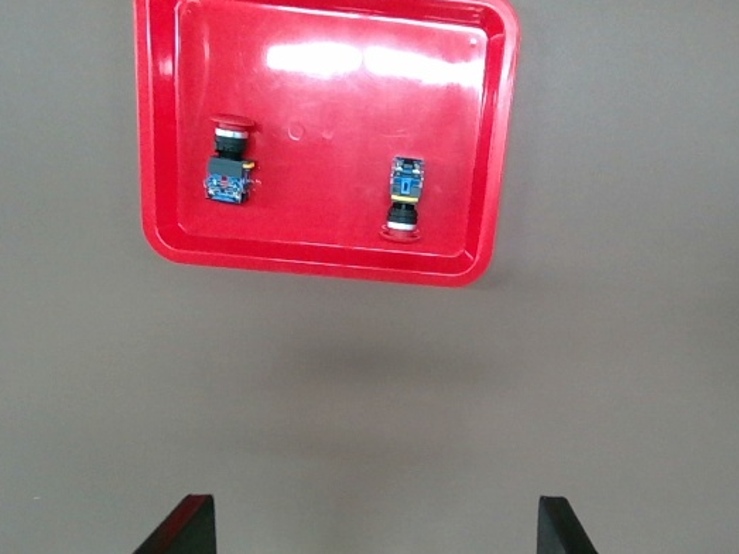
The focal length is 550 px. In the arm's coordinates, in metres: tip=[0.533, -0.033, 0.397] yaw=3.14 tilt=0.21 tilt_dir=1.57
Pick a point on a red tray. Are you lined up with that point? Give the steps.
Red tray: pixel (356, 72)
Spot straight below the gripper: (401, 246)
Error right in the picture ≈ -0.036 m
Error up in the picture ≈ 0.164 m
Picture right, in the arm's axes = (cos(yaw), sin(yaw)) = (cos(3.14), sin(3.14)) = (-1.000, 0.002)
Picture up, in the arm's axes = (-sin(yaw), cos(yaw)) = (-0.002, -1.000)
Move = error right × picture right + error up × picture up = -0.036 × (-1.000, 0.002) + 0.164 × (-0.002, -1.000) = (0.036, -0.164) m
Target = tip + move = (0.533, -0.033) + (0.036, -0.164) = (0.569, -0.197) m
Distance to move = √(0.036² + (-0.164)²) = 0.168 m
Lined up (within 0.02 m)? 0.168 ≥ 0.02, so no
